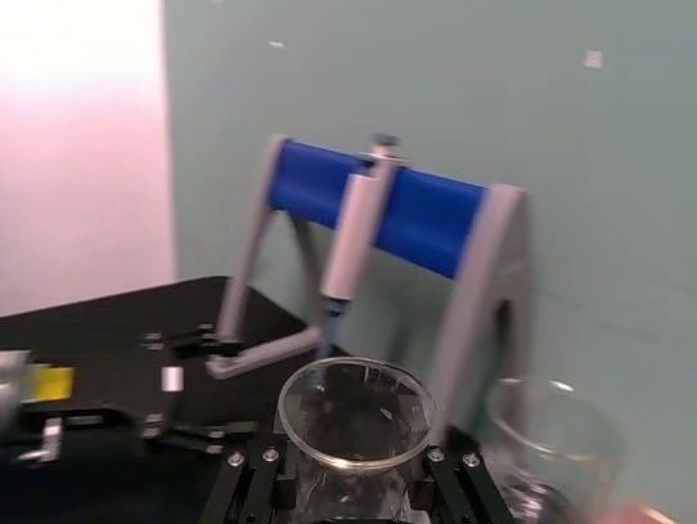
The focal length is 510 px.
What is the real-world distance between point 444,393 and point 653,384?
15.7 cm

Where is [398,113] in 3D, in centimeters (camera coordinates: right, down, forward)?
(5.1, -15.3, 52.3)

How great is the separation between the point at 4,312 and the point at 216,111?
0.583 meters

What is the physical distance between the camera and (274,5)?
65.6 centimetres

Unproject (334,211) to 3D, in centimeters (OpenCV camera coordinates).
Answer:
(-1.3, -4.6, 46.0)

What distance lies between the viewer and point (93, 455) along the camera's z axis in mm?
444

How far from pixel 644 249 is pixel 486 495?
293 mm

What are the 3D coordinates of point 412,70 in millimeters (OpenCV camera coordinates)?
(63, -190, 500)

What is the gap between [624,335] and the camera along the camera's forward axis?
1.273ft

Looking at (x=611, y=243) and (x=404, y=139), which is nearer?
(x=611, y=243)

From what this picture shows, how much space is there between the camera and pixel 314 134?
638 mm

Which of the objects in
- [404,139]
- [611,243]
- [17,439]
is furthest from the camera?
[404,139]

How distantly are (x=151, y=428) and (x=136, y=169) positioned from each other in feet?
2.634

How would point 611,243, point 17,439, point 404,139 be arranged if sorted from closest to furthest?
point 17,439
point 611,243
point 404,139

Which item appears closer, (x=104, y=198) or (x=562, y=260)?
(x=562, y=260)

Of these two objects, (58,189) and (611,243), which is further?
(58,189)

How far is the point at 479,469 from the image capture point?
148 mm

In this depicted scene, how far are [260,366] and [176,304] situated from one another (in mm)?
207

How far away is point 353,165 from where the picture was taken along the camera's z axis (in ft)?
1.463

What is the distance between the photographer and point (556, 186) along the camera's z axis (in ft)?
1.340

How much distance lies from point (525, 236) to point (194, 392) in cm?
38.3

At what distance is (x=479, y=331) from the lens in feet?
1.170

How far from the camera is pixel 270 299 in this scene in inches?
31.01
